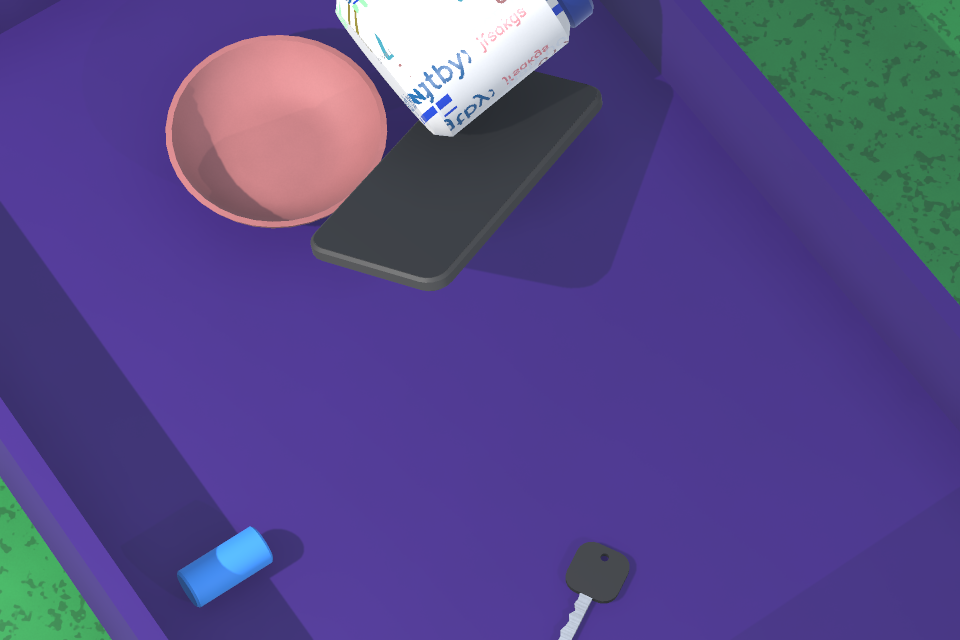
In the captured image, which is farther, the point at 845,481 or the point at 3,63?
the point at 3,63

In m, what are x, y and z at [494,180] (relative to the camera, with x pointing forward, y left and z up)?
(1.507, -0.007, 0.067)

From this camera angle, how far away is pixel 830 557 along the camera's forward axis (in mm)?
1475

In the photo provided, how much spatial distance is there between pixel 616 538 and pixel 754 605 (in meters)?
0.07

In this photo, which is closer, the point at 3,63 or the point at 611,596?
the point at 611,596

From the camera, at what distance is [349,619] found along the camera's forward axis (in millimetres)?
1457

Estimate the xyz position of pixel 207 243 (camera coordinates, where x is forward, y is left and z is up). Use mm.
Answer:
(1544, 134, 38)

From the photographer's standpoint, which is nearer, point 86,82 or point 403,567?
point 403,567

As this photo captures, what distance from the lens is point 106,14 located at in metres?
1.60

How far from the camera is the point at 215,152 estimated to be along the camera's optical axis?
5.121ft

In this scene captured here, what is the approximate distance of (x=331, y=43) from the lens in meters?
1.60

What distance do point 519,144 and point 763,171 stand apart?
0.400ft

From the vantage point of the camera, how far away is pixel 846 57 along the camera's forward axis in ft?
5.25

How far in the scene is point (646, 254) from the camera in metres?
1.54

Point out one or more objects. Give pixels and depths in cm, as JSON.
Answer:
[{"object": "bowl", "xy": [275, 130], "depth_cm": 156.8}, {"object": "phone", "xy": [454, 185], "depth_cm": 150.9}]

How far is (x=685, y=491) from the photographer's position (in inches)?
58.60

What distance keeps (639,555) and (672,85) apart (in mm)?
256

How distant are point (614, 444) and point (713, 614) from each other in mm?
97
